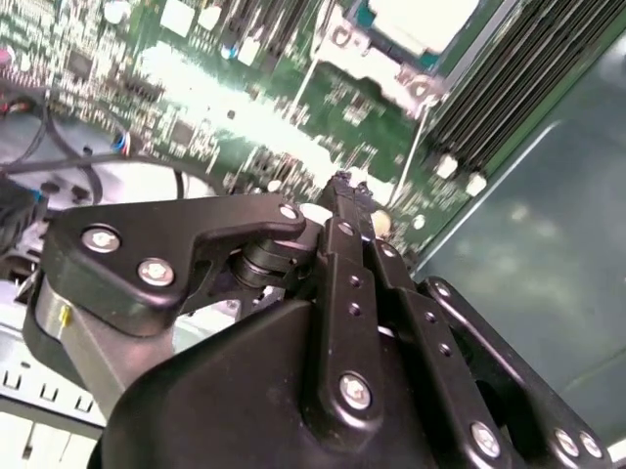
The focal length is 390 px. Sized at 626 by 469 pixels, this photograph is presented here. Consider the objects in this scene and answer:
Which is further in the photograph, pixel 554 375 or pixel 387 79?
pixel 554 375

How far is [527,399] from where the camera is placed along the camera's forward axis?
0.291 ft

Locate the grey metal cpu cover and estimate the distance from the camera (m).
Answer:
(378,64), 0.187 m

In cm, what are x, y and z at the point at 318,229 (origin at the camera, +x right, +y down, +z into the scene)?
(0.2, -0.1, 12.6)

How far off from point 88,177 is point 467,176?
0.207 m

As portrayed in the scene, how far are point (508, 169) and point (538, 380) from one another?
0.147 metres

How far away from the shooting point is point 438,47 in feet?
0.591

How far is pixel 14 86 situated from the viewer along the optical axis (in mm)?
198

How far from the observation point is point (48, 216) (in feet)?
0.743

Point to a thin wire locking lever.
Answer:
(415,146)

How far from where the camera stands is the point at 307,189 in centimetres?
23.1

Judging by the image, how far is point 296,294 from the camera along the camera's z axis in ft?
0.375

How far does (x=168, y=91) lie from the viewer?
0.662 feet

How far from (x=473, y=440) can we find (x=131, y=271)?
6.5 cm

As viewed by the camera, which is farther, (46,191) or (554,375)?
(554,375)

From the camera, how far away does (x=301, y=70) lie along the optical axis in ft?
0.640

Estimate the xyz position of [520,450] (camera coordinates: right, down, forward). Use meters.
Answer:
(0.045, 0.047, 0.082)

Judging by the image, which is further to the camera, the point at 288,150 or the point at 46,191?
the point at 46,191
